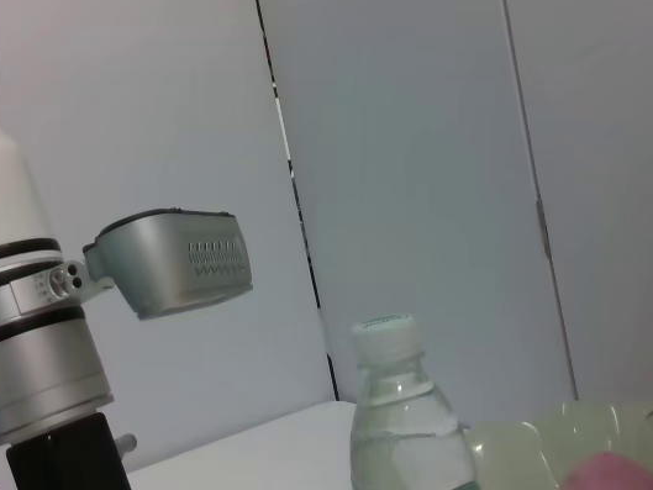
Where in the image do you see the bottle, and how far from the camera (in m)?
[407, 467], 0.338 m

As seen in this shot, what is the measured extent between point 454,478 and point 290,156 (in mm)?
636

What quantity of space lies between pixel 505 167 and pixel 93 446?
0.397 meters

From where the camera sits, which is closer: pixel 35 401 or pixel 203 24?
pixel 35 401

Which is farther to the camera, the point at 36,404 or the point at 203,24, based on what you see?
the point at 203,24

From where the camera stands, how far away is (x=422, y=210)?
720 millimetres

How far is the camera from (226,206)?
89.6cm

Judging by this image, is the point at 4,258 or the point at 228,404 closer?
the point at 4,258

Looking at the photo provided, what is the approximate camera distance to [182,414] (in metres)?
0.863

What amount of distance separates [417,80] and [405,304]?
0.232 meters

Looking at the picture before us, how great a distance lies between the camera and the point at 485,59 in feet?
1.994

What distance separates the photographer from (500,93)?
0.601 m

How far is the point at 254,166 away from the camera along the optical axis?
91.5 centimetres

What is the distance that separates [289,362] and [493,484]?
440 mm

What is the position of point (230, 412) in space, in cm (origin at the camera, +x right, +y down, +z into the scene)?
(-11.4, 19.8, 88.9)

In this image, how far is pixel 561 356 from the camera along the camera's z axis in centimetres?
60.4

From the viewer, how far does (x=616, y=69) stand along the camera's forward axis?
0.506 metres

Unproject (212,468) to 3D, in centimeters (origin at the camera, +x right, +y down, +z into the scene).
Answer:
(-11.6, 22.8, 77.0)
